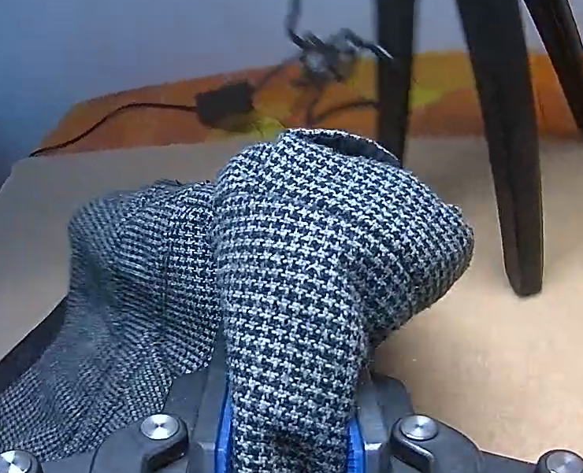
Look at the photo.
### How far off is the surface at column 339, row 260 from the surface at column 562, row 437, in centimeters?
roughly 11.1cm

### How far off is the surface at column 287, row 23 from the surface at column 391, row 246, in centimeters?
roughly 26.9cm

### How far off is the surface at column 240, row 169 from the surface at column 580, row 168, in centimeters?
roughly 16.7cm

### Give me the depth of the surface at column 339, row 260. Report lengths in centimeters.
roughly 9.4cm

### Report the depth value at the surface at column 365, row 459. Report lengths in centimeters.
roughly 7.8cm

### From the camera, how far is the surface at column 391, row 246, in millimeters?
roughly 97mm

